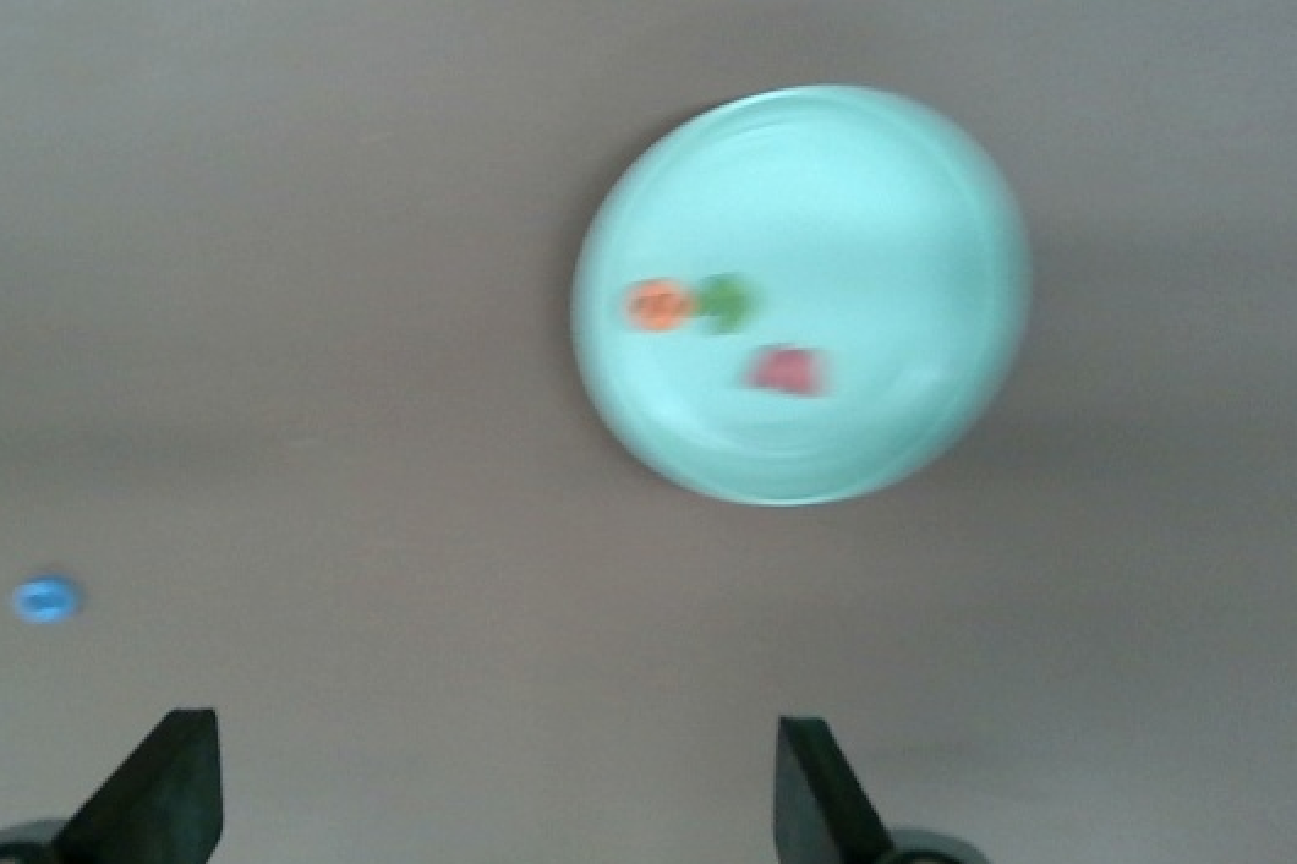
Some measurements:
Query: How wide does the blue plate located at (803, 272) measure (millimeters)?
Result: roughly 223 millimeters
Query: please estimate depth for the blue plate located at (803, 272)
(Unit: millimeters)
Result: roughly 455 millimeters
